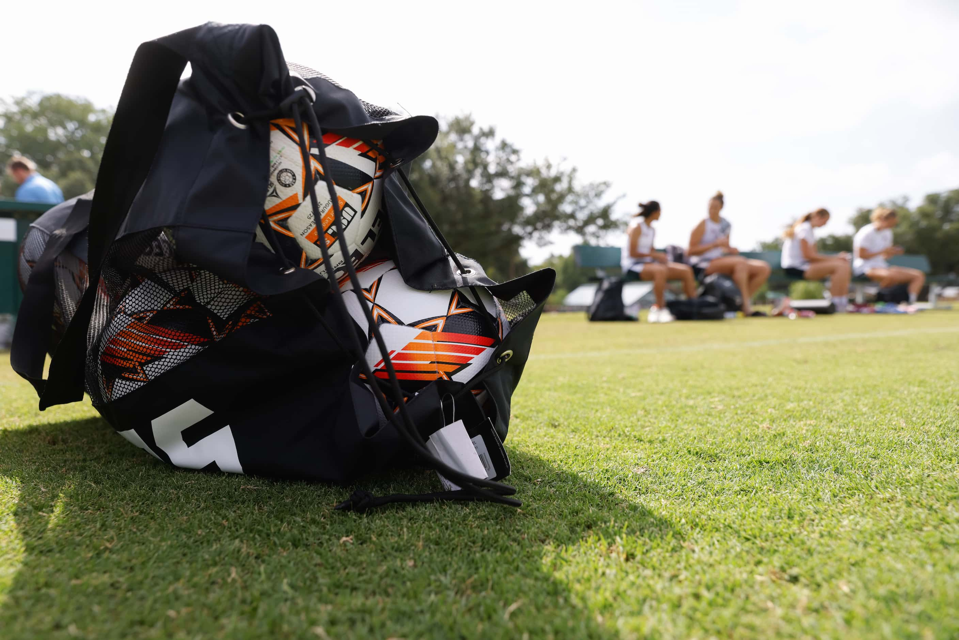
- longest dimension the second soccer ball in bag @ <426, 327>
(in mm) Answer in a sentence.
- At full length, the second soccer ball in bag @ <426, 327> measures close to 219 mm.
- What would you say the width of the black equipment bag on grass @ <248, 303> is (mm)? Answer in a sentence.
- The breadth of the black equipment bag on grass @ <248, 303> is about 691 mm.
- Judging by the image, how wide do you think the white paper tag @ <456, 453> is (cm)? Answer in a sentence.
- The width across the white paper tag @ <456, 453> works out to 5.8 cm.
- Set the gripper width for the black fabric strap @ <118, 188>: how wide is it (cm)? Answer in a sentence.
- The span of the black fabric strap @ <118, 188> from edge to edge is 5.0 cm.
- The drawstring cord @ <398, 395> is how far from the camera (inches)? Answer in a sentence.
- Relative to the camera, the drawstring cord @ <398, 395> sits at a depth of 28.5 in.
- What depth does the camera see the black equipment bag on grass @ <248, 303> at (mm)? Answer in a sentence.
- The estimated depth of the black equipment bag on grass @ <248, 303> from the camera is 832 mm.
